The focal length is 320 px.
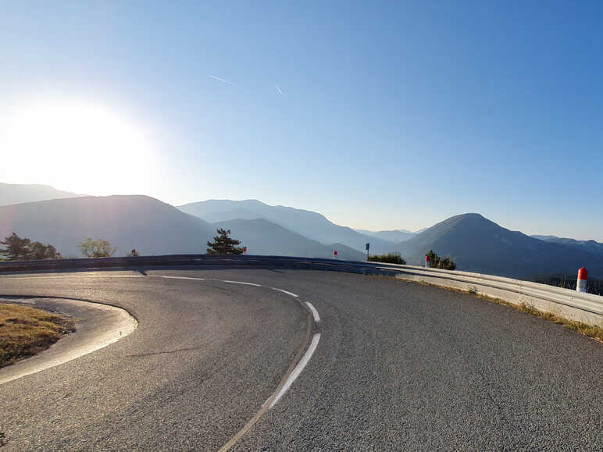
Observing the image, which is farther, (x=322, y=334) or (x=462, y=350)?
(x=322, y=334)

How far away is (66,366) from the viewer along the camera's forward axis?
470 centimetres

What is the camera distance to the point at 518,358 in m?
4.89

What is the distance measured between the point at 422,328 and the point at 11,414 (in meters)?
6.46

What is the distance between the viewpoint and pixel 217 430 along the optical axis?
2959mm

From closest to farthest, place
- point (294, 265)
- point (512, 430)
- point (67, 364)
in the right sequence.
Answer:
point (512, 430) → point (67, 364) → point (294, 265)

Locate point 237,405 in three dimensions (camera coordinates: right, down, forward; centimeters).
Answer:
(-69, 194, 342)

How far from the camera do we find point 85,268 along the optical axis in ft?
68.9

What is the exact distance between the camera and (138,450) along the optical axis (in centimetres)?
267

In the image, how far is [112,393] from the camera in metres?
3.79

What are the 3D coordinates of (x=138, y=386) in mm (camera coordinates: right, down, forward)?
(-2028, 1994, 3957)

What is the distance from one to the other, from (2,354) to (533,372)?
8167 mm

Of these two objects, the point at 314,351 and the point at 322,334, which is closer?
the point at 314,351

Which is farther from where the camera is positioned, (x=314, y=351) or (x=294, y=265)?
(x=294, y=265)

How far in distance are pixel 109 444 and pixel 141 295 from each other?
9420 mm

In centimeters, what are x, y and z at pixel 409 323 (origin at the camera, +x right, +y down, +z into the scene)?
(239, 216, 702)

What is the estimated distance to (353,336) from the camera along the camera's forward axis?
19.9 ft

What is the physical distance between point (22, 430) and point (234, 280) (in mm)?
11663

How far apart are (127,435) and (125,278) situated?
14.8 m

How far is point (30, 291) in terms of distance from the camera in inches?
494

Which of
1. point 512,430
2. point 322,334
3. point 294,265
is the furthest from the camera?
point 294,265

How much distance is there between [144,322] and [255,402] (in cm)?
533

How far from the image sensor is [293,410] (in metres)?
3.33
